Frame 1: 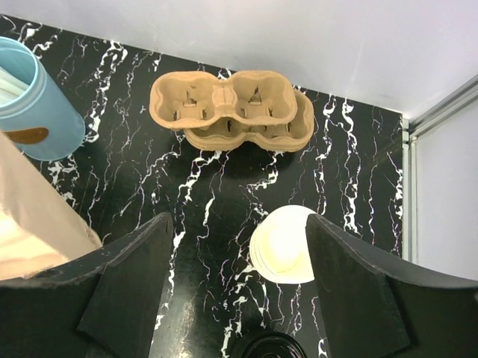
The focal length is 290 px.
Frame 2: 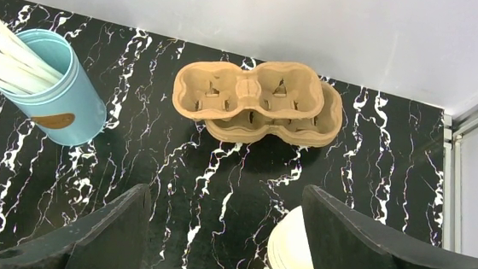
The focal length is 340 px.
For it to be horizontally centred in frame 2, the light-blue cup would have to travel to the right.
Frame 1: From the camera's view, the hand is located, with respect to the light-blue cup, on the right.
